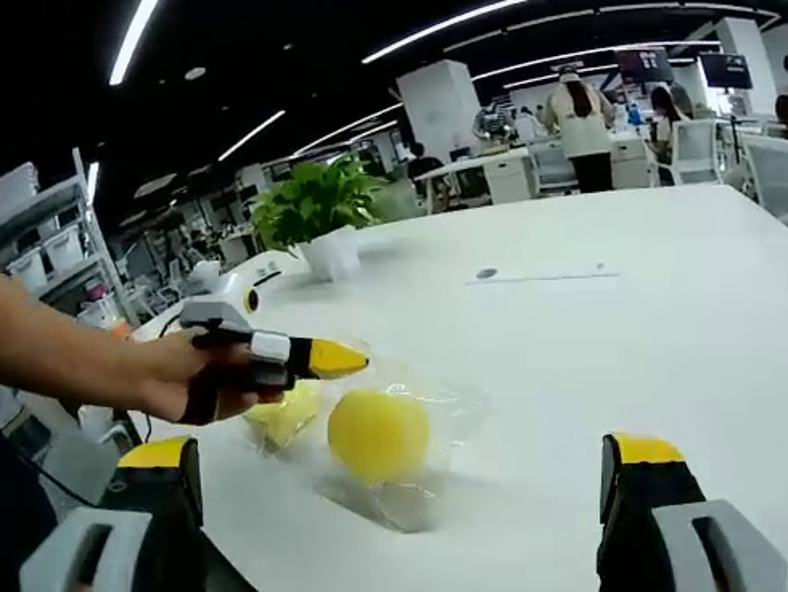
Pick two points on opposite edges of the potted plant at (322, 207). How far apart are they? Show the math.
True span ≈ 27.9 cm
Edge pixels: (299, 247), (353, 157)
Span in the image = √((353 - 299)² + (247 - 157)²) = 105 px
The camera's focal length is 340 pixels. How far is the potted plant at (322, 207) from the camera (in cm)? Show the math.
Depth = focal length · true span / span in the image = 340 · 27.9 / 105 = 90.3 cm
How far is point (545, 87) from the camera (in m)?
5.36
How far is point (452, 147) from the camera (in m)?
5.44
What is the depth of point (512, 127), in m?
3.93
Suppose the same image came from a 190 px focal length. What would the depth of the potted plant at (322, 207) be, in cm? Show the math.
Depth = focal length · true span / span in the image = 190 · 27.9 / 105 = 50.5 cm
